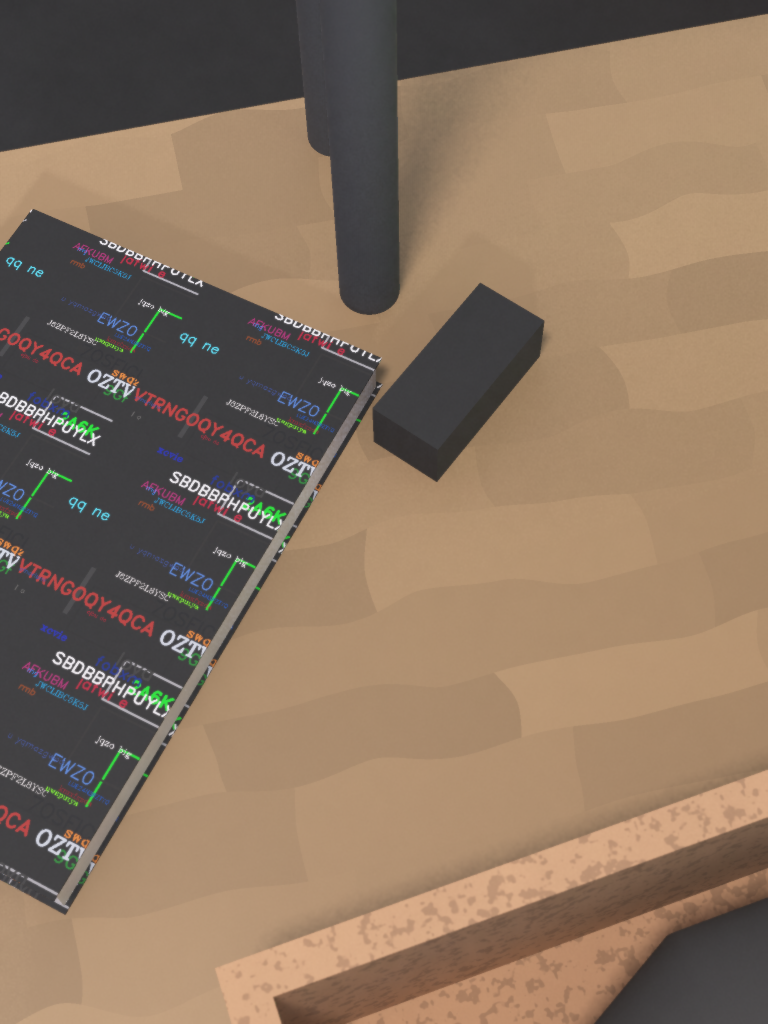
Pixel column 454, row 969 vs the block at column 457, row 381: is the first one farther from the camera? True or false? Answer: False.
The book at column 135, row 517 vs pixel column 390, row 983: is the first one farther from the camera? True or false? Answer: True.
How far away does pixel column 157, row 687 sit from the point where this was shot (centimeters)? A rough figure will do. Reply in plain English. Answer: Its depth is about 49 centimeters.
